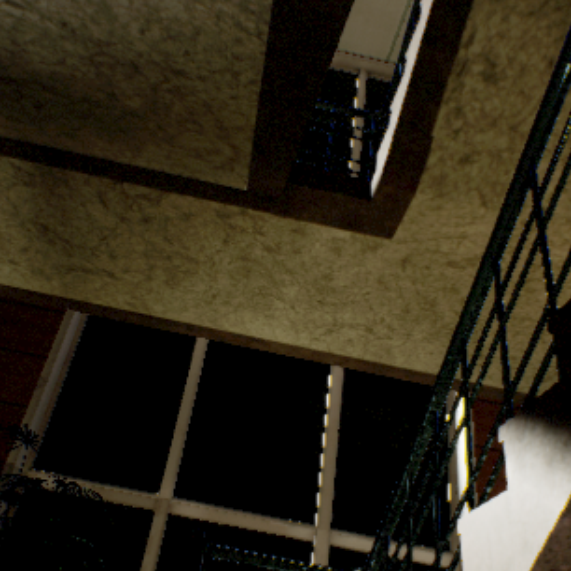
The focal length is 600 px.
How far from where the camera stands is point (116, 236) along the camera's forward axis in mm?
4695

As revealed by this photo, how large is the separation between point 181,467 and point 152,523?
0.55 m

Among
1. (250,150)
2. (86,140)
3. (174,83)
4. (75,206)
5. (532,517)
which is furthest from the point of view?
(75,206)

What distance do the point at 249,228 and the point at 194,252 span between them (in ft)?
1.85

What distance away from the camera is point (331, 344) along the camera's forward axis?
5.56 meters

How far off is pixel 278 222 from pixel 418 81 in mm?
1309

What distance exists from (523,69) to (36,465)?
4.68 metres

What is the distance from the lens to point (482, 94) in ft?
12.5

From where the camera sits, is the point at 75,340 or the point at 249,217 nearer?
the point at 249,217

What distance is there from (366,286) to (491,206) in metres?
1.18

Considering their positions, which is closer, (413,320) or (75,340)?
(413,320)

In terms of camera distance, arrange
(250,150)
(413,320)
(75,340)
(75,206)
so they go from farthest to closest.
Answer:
(75,340), (413,320), (75,206), (250,150)

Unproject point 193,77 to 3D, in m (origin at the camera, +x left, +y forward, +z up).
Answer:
(0.39, 2.49, 0.84)

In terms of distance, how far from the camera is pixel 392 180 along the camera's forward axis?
397cm

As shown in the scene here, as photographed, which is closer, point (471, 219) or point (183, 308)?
point (471, 219)

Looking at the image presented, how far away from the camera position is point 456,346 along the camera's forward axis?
226 cm

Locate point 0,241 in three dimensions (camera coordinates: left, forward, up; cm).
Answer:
(240, 493, 35)

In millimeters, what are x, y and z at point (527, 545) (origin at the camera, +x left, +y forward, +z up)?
(-541, 1341, -592)

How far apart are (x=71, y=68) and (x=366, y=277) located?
9.08 ft

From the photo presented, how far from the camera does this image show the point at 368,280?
15.6 feet

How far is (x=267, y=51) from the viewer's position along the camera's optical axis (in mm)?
2162

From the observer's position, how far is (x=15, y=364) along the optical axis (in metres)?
5.22

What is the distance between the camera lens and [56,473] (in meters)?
4.90
